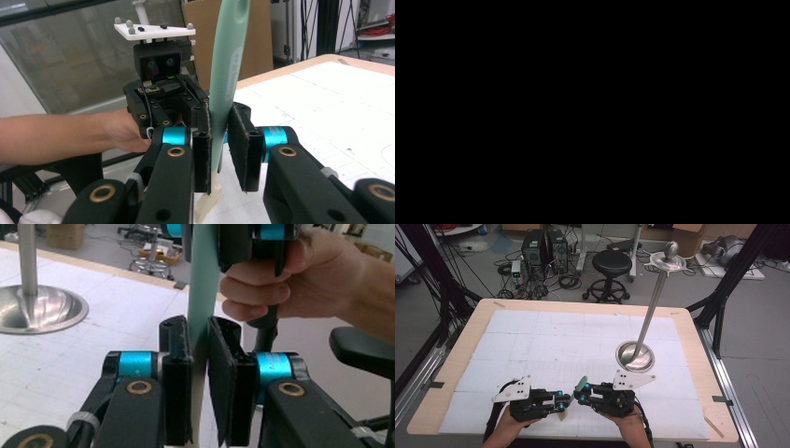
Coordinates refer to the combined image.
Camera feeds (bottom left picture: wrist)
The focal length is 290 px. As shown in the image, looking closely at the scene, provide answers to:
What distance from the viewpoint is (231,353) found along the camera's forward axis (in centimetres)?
8.3

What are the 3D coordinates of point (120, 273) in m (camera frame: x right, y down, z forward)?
(-0.157, -0.128, 0.583)

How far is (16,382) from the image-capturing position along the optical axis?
24.8 cm

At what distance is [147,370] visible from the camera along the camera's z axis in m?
0.079

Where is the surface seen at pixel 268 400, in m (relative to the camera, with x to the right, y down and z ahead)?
(0.017, 0.015, 0.071)

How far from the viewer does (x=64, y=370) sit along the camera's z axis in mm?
277

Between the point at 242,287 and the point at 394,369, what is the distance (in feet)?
0.756

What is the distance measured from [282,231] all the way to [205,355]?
57 millimetres

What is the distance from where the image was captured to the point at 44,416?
224 millimetres

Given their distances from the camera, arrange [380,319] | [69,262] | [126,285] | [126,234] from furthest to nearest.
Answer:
[126,234], [69,262], [126,285], [380,319]

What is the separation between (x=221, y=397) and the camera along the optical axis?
0.280 ft

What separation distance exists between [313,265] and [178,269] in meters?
2.687

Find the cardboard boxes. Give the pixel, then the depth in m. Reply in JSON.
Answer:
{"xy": [65, 225], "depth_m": 2.614}

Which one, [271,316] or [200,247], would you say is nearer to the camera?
[200,247]

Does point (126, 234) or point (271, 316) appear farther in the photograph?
point (126, 234)

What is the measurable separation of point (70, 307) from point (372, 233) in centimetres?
464.5

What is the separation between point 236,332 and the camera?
0.315ft

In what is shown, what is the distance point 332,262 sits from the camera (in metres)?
0.208
